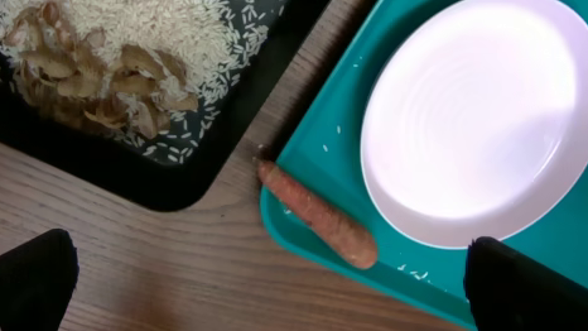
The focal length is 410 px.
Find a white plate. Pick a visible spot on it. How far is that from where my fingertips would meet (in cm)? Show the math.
Where the fingertips would meet: at (268, 252), depth ~ 9.5 cm
White plate: at (488, 105), depth ~ 29.0 cm
Ahead = object depth - fingertip depth = 29.0 - 9.5 = 19.5 cm
Right of the fingertips ~ 15.5 cm
Down from the fingertips ~ -3.5 cm
Total distance = sqrt(ahead**2 + right**2 + down**2) = sqrt(19.5**2 + 15.5**2 + (-3.5)**2) = 25.2 cm
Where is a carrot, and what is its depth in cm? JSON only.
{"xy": [342, 233], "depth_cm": 27.3}
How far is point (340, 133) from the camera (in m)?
0.28
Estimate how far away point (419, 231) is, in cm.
30.4
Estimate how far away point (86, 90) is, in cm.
23.4
